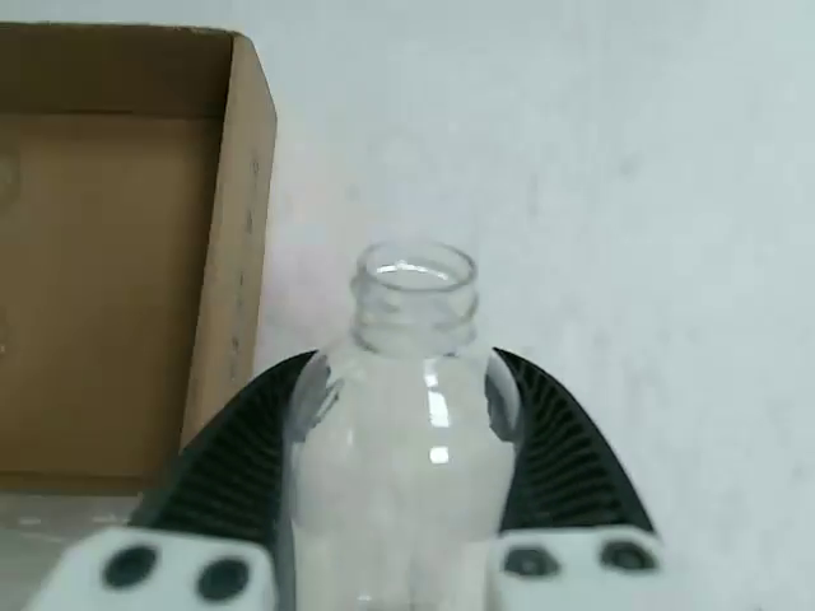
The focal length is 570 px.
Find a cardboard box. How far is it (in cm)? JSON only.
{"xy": [136, 127], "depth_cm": 26.4}
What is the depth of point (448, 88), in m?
0.276
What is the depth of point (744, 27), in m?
0.288
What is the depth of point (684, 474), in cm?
22.3
